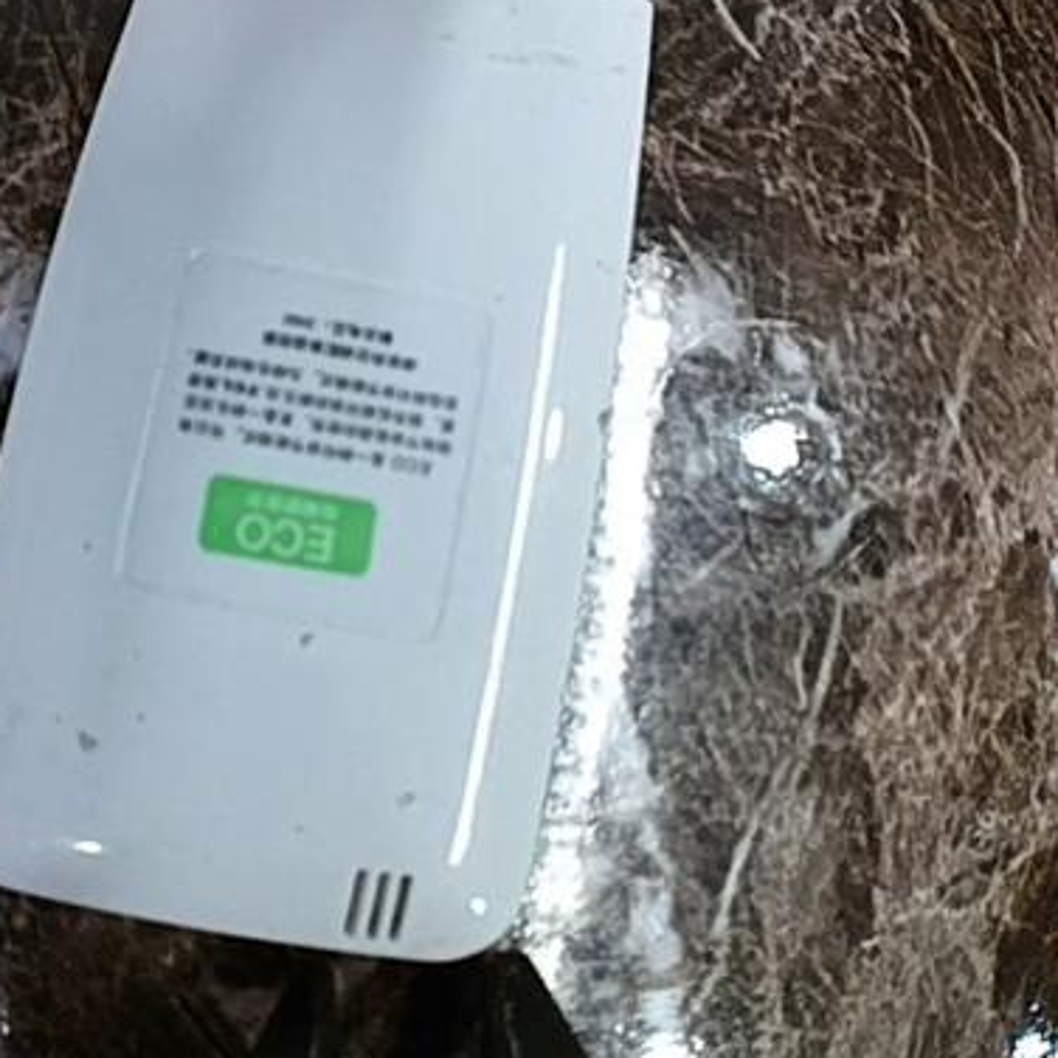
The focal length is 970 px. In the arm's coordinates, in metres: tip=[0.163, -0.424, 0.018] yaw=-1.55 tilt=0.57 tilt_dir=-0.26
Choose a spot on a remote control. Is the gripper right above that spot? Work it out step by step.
Remote control: at (305, 372)
Going straight down, the gripper lands at: (408, 980)
Error right in the image ~ -0.011 m
Error up in the image ~ 0.062 m
Image right, in the arm's axes = (cos(yaw), sin(yaw)) = (cos(-1.55), sin(-1.55)) = (0.021, -1.000)
Image up, in the arm's axes = (-sin(yaw), cos(yaw)) = (1.000, 0.021)
Move = error right * image right + error up * image up = -0.011 * (0.021, -1.000) + 0.062 * (1.000, 0.021) = (0.062, 0.012) m
Goal = tip + move = (0.163, -0.424) + (0.062, 0.012) = (0.225, -0.412) m
Distance to move = sqrt(0.062**2 + 0.012**2) = 0.063 m
Lined up (within 0.02 m)? 0.063 >= 0.02, so no
